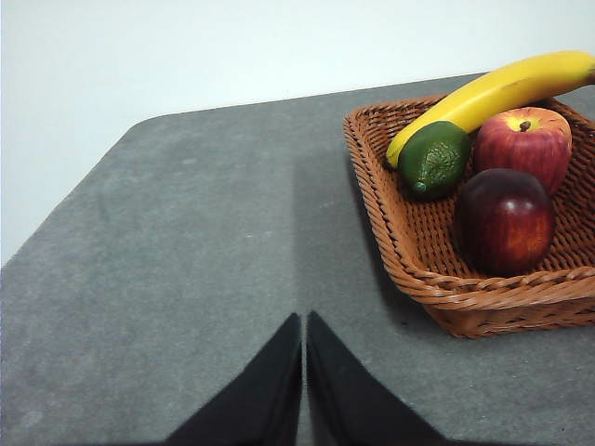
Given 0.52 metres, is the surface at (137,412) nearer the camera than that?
yes
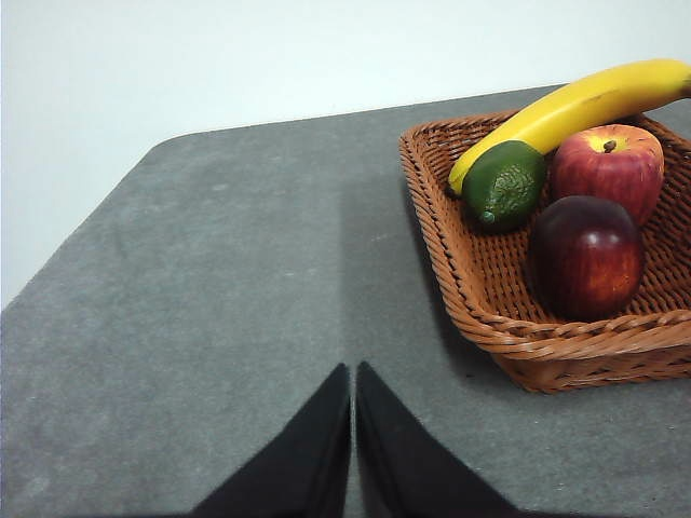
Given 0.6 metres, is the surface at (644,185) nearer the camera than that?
yes
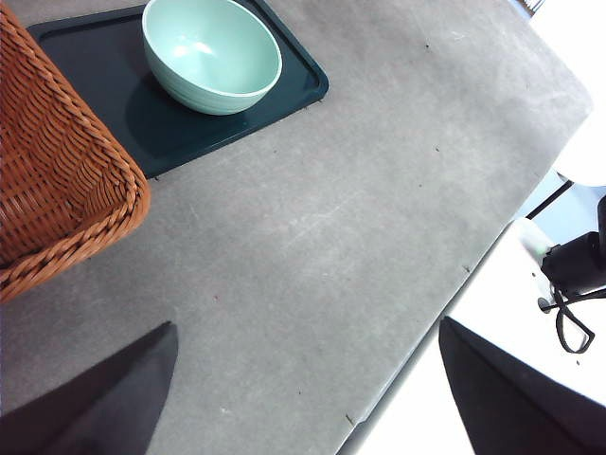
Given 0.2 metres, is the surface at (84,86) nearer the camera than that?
no
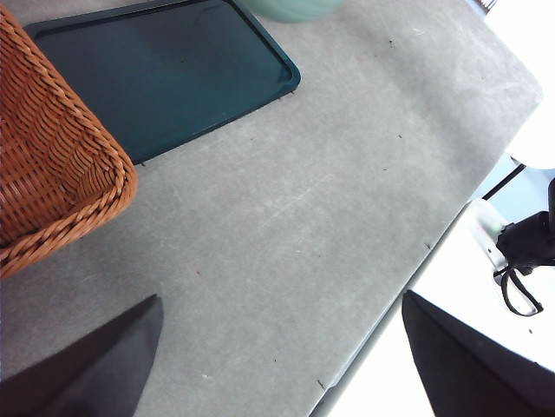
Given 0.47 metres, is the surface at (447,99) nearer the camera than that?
no
